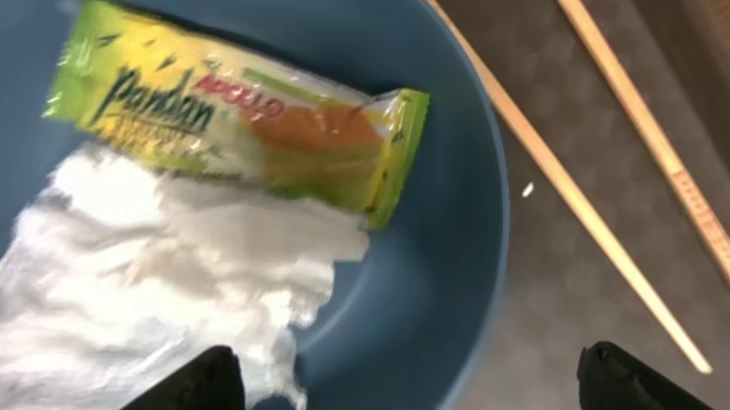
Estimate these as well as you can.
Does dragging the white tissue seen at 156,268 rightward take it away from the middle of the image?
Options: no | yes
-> no
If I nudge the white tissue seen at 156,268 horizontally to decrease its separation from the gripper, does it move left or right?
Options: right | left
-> right
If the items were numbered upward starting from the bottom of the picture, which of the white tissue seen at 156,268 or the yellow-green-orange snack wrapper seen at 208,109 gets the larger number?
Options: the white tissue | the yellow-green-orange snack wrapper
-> the yellow-green-orange snack wrapper
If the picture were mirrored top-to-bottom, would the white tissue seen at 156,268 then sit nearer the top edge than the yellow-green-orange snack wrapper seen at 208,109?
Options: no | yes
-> yes
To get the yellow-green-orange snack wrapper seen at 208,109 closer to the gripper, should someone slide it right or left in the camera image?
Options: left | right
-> right
